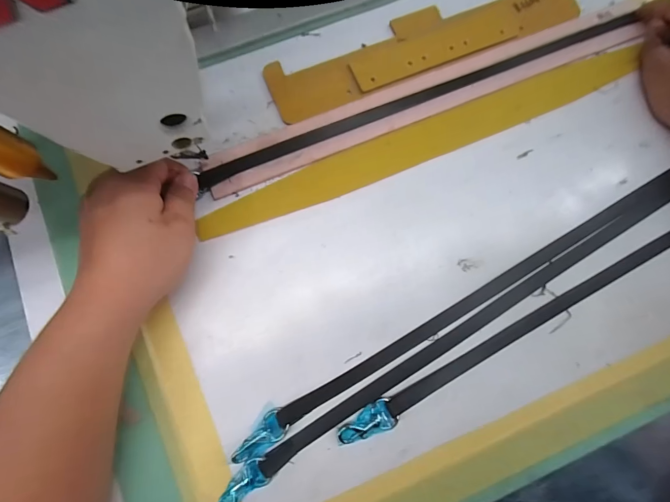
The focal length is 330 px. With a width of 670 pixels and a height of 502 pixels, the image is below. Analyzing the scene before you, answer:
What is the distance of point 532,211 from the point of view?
304 millimetres

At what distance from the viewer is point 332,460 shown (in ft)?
0.854

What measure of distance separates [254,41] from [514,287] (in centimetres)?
33.6

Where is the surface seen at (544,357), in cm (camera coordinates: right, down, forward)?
(17.7, 9.0, 28.0)

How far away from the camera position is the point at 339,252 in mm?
294

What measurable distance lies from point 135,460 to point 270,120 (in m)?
0.307

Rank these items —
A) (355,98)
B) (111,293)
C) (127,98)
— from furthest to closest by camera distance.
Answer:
(355,98) > (111,293) > (127,98)

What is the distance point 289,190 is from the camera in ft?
0.999

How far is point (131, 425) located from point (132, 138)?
21.7 centimetres

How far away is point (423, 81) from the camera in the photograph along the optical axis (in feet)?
1.037

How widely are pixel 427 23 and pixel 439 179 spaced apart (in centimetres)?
16.4

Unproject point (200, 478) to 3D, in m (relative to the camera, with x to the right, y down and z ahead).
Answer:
(-0.104, 0.176, 0.258)

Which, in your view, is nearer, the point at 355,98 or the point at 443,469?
the point at 443,469

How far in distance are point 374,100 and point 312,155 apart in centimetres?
7.8

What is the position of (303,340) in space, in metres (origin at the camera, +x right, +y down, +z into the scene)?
(-0.027, 0.076, 0.282)

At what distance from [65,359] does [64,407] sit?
0.028 meters

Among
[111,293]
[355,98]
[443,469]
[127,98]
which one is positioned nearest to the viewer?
[127,98]

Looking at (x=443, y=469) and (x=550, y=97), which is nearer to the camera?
(x=443, y=469)

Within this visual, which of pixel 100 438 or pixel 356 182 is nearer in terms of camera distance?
pixel 100 438

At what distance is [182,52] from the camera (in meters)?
0.150

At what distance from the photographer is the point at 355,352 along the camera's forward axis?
0.278m

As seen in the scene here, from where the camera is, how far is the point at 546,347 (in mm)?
282

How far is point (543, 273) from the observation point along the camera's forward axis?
0.295m
